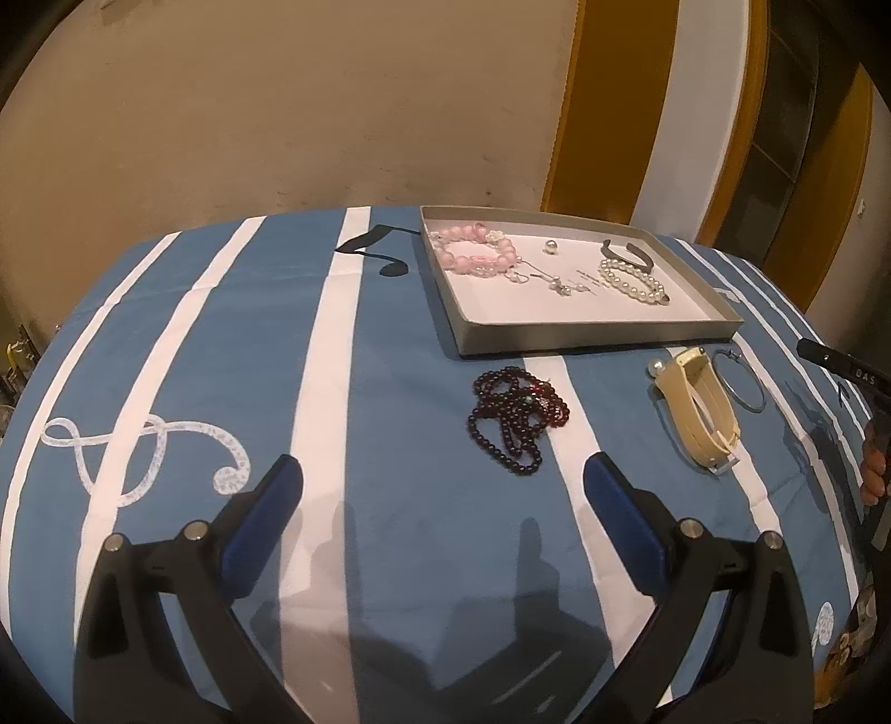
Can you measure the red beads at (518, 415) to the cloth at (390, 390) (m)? Straight line: 0.070 metres.
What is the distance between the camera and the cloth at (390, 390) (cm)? Roughly 18.5 centimetres from the viewpoint.
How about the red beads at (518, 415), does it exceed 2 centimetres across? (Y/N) Y
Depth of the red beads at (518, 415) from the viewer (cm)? Approximately 17.8 centimetres.
